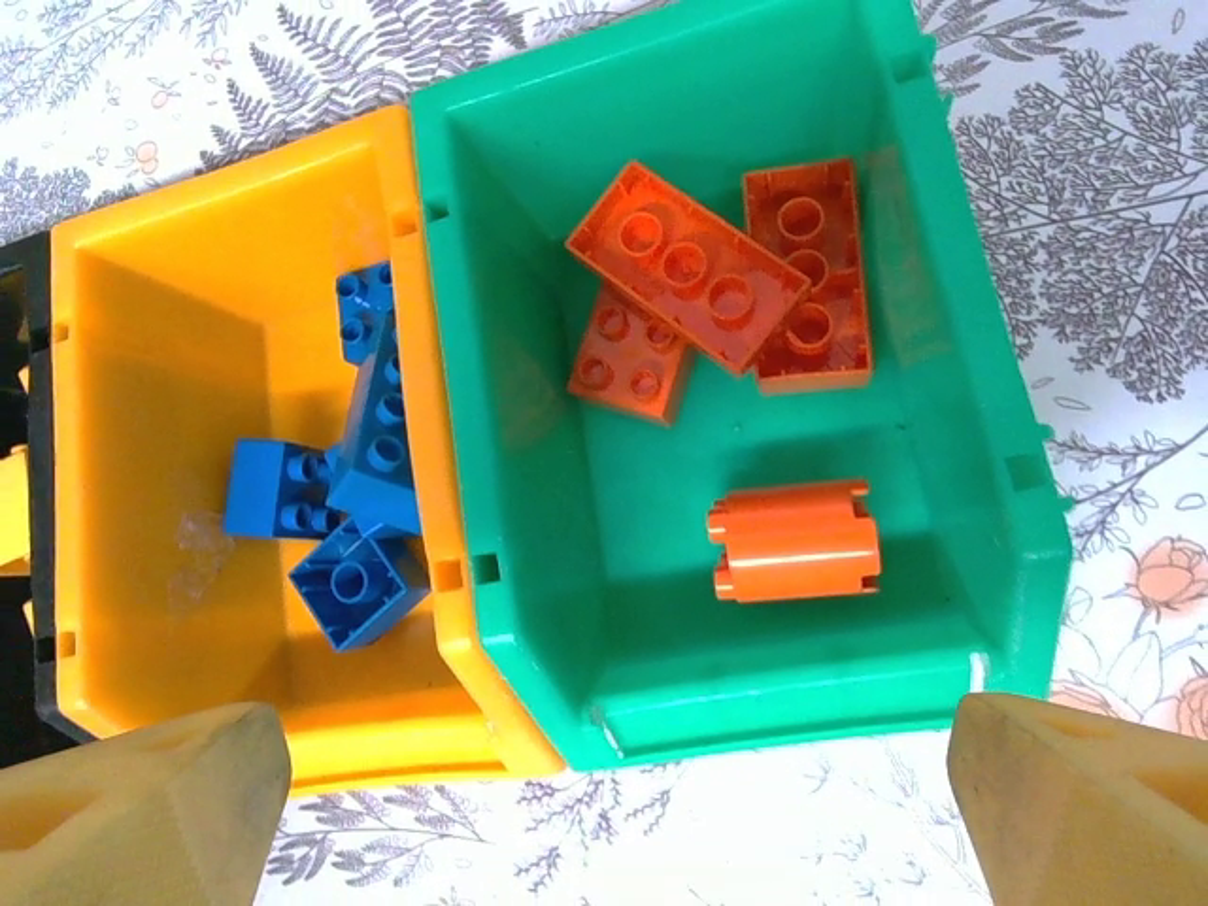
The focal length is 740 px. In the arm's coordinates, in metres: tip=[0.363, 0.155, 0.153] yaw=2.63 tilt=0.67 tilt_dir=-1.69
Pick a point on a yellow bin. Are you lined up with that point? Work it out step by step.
Yellow bin: pixel (153, 378)
Spot straight below the gripper: (727, 657)
Offset right in the image ~ -0.172 m
Offset up in the image ~ 0.084 m
Image right, in the arm's axes = (cos(yaw), sin(yaw)) = (cos(2.63), sin(2.63)) = (-0.872, 0.490)
Image up, in the arm's axes = (-sin(yaw), cos(yaw)) = (-0.490, -0.872)
Move = offset right * image right + offset up * image up = -0.172 * (-0.872, 0.490) + 0.084 * (-0.490, -0.872) = (0.109, -0.158) m
New position = tip + move = (0.363, 0.155) + (0.109, -0.158) = (0.472, -0.003) m
Length of the move = sqrt(0.109**2 + (-0.158)**2) = 0.192 m
Lined up (within 0.02 m)? 0.192 >= 0.02, so no
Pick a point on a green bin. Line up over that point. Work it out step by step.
Green bin: pixel (944, 378)
Spot straight below the gripper: (727, 657)
Offset right in the image ~ 0.053 m
Offset up in the image ~ 0.063 m
Image right, in the arm's axes = (cos(yaw), sin(yaw)) = (cos(2.63), sin(2.63)) = (-0.872, 0.490)
Image up, in the arm's axes = (-sin(yaw), cos(yaw)) = (-0.490, -0.872)
Move = offset right * image right + offset up * image up = 0.053 * (-0.872, 0.490) + 0.063 * (-0.490, -0.872) = (-0.077, -0.029) m
New position = tip + move = (0.363, 0.155) + (-0.077, -0.029) = (0.286, 0.126) m
Length of the move = sqrt((-0.077)**2 + (-0.029)**2) = 0.082 m
Lined up before the move (within 0.02 m)? 0.082 >= 0.02, so no
